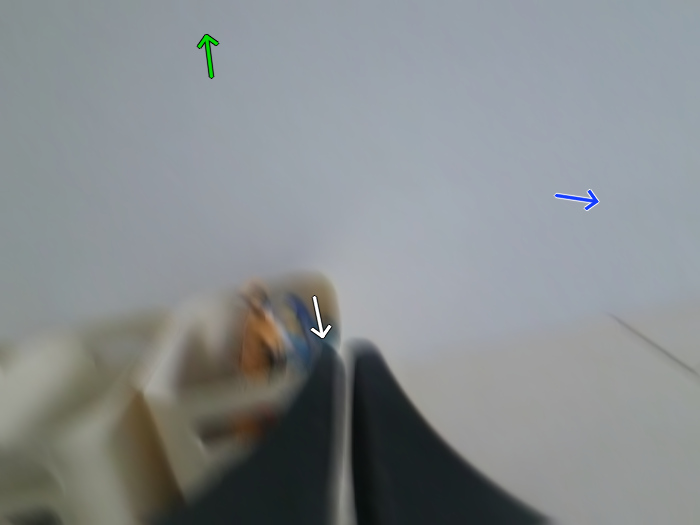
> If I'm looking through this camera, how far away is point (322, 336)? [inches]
approx. 21.0 inches
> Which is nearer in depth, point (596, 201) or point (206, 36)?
point (206, 36)
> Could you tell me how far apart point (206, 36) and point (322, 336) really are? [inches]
approx. 13.5 inches
